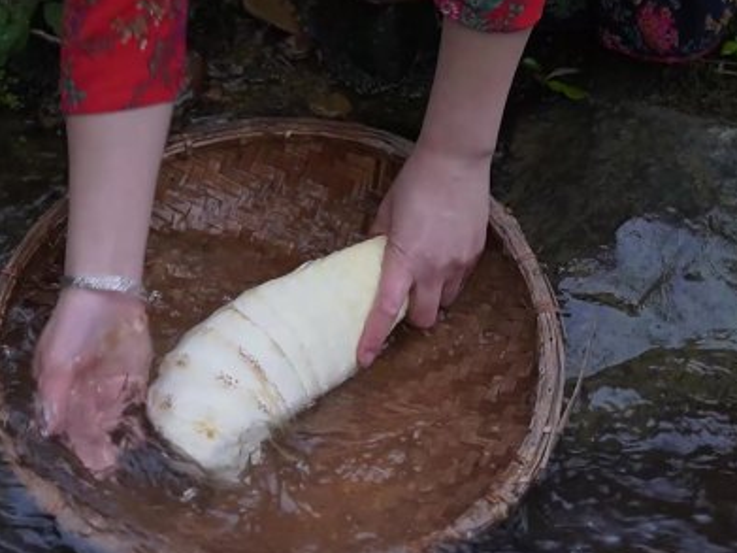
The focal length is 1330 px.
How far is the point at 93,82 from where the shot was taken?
1634mm

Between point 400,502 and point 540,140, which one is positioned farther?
point 540,140

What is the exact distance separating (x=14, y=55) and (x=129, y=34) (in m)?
0.75

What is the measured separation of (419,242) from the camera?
188cm

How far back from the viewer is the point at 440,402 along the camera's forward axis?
1.93 m

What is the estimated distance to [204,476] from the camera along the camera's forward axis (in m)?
1.73

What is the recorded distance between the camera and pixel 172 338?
6.43 feet

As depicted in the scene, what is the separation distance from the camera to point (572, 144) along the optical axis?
7.30 feet

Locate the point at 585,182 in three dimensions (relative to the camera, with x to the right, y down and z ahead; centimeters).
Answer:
(35, -15, 216)

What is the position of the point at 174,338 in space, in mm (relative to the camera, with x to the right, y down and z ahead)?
(-287, 92, 1961)

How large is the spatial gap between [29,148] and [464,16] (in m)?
0.85

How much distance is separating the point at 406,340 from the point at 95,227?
0.53 m

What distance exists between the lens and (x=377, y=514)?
178 centimetres

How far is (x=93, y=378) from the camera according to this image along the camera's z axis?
171 centimetres

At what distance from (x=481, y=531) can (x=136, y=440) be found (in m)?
0.46

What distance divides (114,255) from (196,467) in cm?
29

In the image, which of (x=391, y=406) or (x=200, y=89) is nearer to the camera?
(x=391, y=406)

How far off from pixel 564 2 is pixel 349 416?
0.86 meters

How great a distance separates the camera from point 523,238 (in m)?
1.96

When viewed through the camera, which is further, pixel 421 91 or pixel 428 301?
pixel 421 91

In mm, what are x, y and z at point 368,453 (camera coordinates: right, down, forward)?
(0, 248, 1871)
